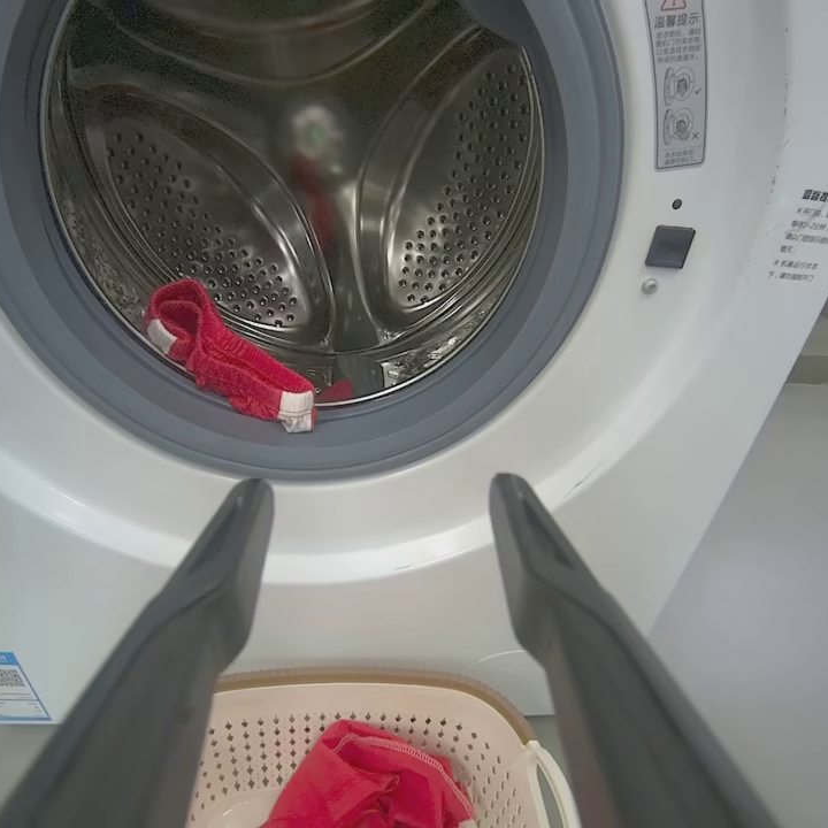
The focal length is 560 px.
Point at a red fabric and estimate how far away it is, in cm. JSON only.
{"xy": [234, 369], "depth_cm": 39.0}
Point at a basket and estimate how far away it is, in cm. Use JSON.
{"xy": [274, 708], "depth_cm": 44.1}
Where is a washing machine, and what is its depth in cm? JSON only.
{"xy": [146, 136], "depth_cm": 57.3}
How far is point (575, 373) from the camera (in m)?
0.341
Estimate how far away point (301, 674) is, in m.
0.432
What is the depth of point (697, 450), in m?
0.356
